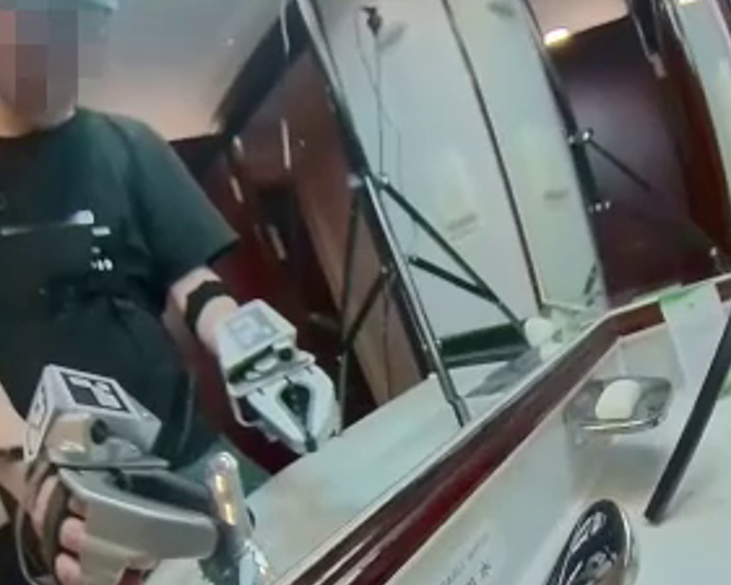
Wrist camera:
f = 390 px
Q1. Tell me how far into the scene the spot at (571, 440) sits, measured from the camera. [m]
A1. I'd estimate 0.290 meters.

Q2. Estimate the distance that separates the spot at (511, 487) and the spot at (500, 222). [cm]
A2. Around 67.6 centimeters, point to point.

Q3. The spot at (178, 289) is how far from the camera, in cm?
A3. The depth is 71.0 centimeters.

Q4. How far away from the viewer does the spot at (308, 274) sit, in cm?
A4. Looks like 167.4 centimeters.

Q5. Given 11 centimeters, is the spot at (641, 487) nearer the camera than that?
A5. no

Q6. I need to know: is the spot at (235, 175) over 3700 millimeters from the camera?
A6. no

